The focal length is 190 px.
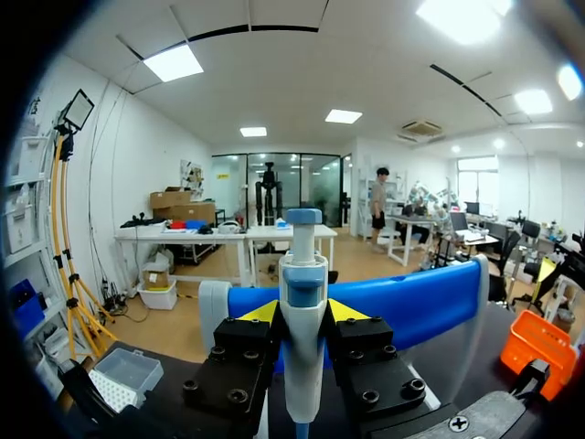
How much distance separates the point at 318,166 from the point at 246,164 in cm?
218.1

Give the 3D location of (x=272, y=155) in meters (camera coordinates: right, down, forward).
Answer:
(-0.868, -2.184, 5.504)

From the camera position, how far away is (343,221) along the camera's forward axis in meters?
5.970

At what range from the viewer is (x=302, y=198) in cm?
578.1

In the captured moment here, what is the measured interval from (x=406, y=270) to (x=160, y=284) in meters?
3.189

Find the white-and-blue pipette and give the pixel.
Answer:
(304, 383)

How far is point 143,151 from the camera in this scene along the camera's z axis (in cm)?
200.2

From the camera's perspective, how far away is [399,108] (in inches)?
97.17

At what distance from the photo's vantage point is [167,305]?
148.8 centimetres

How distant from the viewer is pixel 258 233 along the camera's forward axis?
5.456 ft

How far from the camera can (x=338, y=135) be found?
4484mm

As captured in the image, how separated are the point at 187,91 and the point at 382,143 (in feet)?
14.493

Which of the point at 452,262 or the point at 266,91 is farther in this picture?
the point at 266,91

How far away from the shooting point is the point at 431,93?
1732 mm

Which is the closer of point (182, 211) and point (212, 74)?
point (212, 74)

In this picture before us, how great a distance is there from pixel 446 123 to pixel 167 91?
15.384ft

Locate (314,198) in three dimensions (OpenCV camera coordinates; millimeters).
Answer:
(397, -928, 5829)

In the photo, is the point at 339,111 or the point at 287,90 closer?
the point at 287,90
